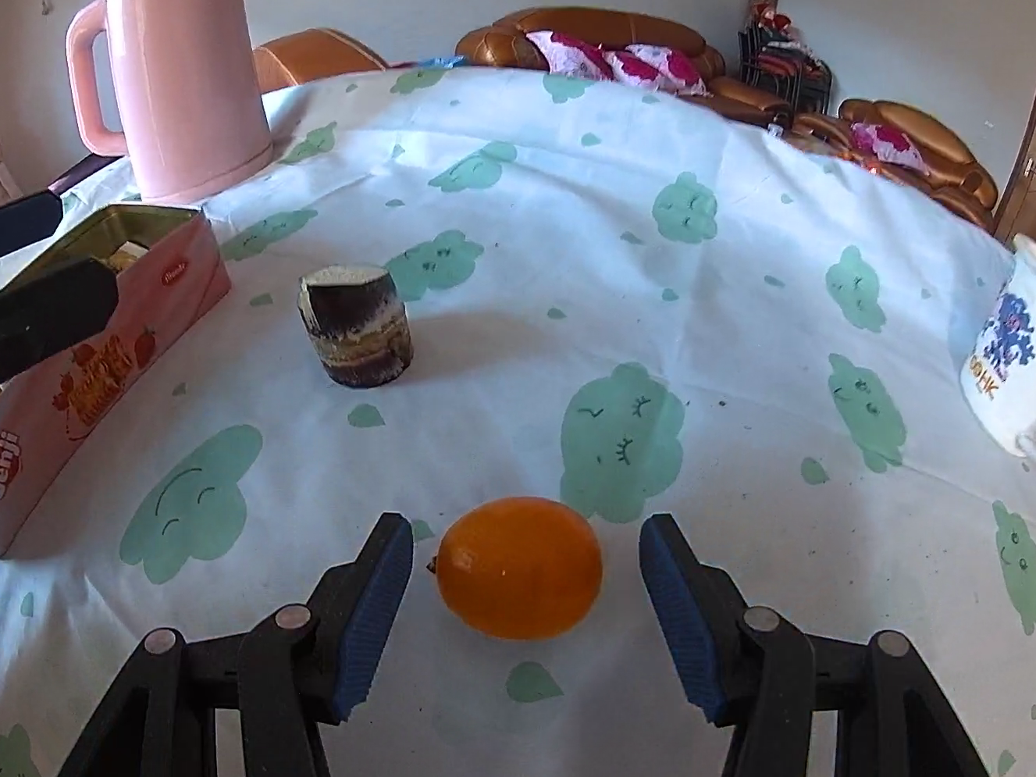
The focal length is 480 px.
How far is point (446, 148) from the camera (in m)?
0.321
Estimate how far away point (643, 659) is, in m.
0.111
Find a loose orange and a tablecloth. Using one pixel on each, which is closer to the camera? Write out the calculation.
Loose orange: pixel (520, 568), depth ≈ 10.2 cm
Tablecloth: pixel (674, 268), depth ≈ 23.2 cm
Depths: 10.2 < 23.2
Closer: loose orange
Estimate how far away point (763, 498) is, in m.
0.145
